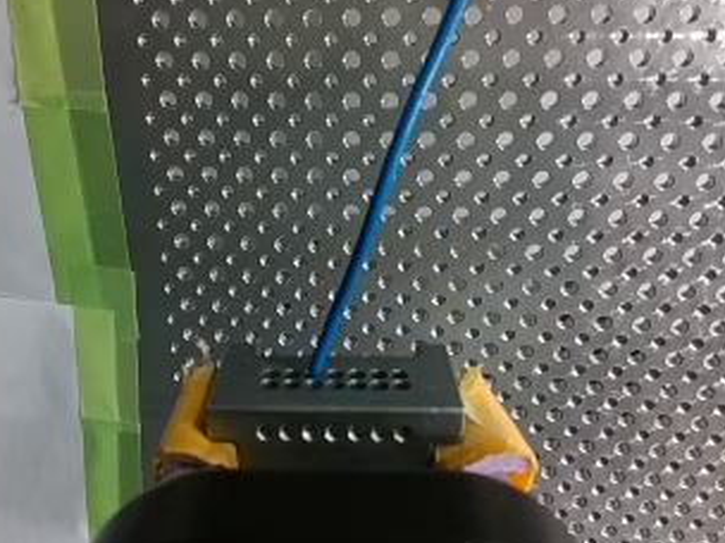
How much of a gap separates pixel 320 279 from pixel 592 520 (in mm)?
228

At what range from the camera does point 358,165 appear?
15.31 inches

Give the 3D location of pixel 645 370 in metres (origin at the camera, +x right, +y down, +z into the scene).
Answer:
(0.159, 0.056, 0.414)

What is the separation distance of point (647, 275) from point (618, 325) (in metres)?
0.032

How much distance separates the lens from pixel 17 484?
19.52 inches

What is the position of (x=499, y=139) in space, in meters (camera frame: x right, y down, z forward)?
(0.071, -0.069, 0.380)

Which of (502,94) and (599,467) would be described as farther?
(599,467)

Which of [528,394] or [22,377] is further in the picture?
[22,377]

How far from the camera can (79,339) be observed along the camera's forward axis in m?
0.443

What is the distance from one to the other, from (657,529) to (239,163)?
0.336 meters

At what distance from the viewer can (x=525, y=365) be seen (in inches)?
16.52

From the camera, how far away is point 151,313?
0.431m

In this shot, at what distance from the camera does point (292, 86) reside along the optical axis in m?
0.378

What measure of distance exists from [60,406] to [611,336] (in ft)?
1.138

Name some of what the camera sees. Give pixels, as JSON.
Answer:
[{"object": "grey connector", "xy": [335, 398]}, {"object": "blue cable", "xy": [394, 175]}]

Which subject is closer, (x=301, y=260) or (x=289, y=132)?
(x=289, y=132)

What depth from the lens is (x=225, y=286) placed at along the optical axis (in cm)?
42.1

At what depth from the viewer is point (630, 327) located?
0.406 m
